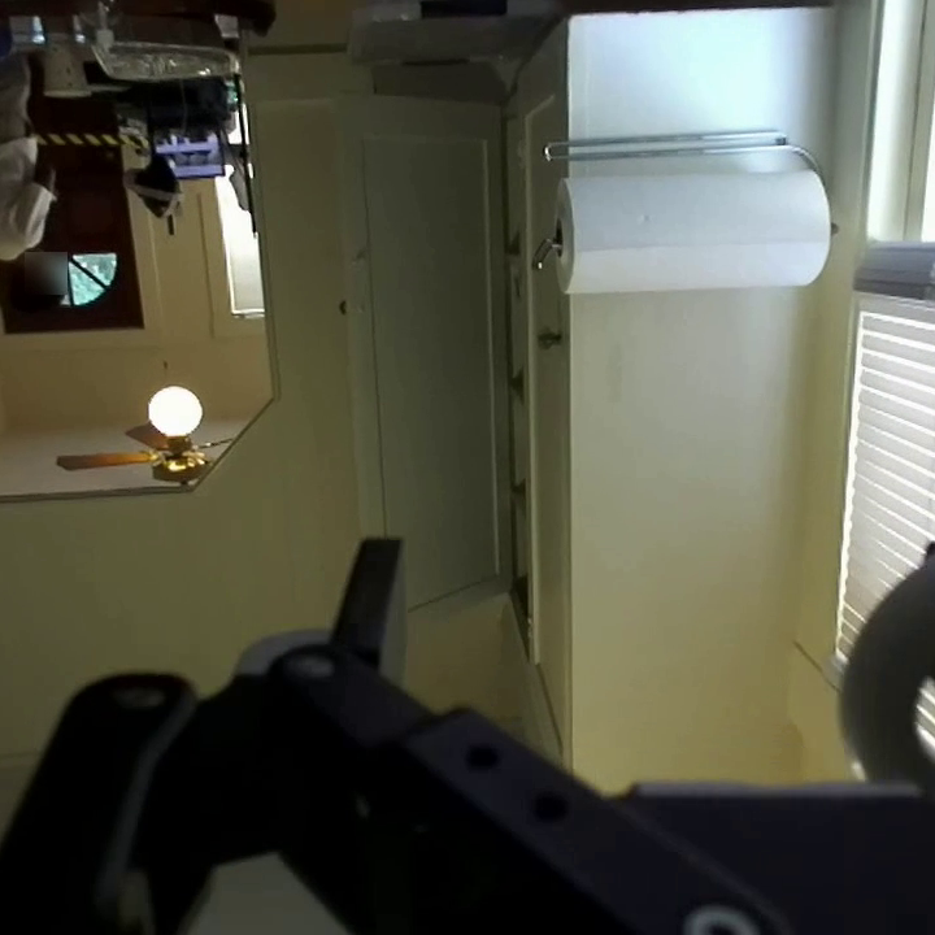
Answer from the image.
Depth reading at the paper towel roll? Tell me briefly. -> Looks like 106.2cm.
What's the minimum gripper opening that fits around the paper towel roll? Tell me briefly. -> Probably around 12.6cm.
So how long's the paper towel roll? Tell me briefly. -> Roughly 30.5cm.
